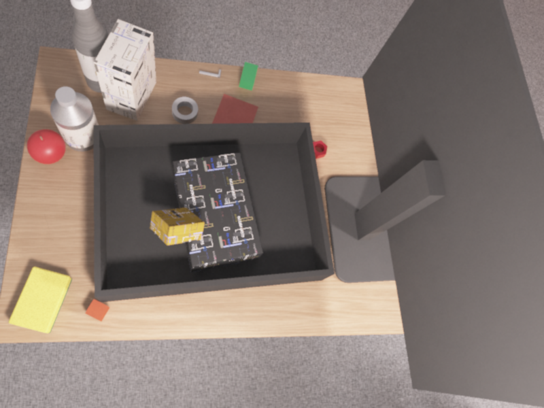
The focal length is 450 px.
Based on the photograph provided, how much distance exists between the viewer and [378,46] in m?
2.278

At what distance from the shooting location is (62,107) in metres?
0.733

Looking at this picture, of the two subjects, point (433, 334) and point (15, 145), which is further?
point (15, 145)

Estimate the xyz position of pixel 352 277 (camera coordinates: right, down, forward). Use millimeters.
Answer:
(156, 141, 866)

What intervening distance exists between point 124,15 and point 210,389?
1.644m

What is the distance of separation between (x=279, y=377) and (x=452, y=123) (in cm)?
131.3

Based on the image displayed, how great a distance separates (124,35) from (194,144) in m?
0.232

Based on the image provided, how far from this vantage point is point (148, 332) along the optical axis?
2.525 feet

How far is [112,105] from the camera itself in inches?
33.83

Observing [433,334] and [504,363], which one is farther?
[433,334]

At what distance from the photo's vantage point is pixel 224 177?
821mm

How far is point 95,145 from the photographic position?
2.551ft

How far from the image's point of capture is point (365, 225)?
2.814 feet

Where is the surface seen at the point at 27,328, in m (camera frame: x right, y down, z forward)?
(-0.390, 0.198, 0.715)

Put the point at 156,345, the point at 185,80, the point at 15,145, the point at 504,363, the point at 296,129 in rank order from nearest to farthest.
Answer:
the point at 504,363, the point at 296,129, the point at 185,80, the point at 156,345, the point at 15,145

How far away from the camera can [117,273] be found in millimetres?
787

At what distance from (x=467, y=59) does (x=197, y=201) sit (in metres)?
0.479
